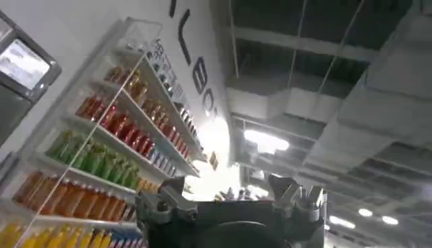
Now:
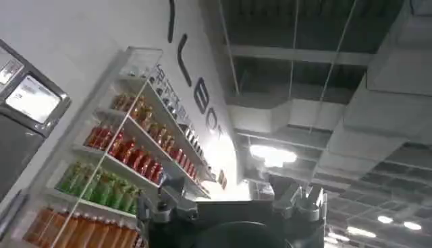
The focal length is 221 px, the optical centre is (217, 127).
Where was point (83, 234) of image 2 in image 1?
[71, 200]
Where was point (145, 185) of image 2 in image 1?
[136, 160]
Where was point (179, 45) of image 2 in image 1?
[181, 21]
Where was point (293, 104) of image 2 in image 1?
[292, 93]
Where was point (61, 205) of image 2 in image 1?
[50, 171]
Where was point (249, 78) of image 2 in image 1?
[250, 62]
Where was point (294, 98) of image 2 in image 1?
[293, 87]
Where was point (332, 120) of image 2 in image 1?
[327, 113]
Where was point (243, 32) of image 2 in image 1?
[248, 14]
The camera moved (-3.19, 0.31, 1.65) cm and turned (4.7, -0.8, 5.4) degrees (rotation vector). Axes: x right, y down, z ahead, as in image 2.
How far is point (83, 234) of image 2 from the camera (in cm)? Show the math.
Same point in image 1: (71, 200)
Lens distortion: small
With the camera's turn undone = (71, 200) rotated by (-4.7, 0.8, -5.4) degrees = (79, 234)
Disparity in x = 79 - 83 = -4 px, too small to triangulate
Estimated depth: about 134.5 cm
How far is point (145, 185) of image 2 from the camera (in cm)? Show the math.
Same point in image 1: (136, 160)
Lens distortion: small
With the camera's turn undone = (136, 160) rotated by (-4.7, 0.8, -5.4) degrees = (142, 186)
Disparity in x = 142 - 145 = -3 px, too small to triangulate
Estimated depth: about 189.2 cm
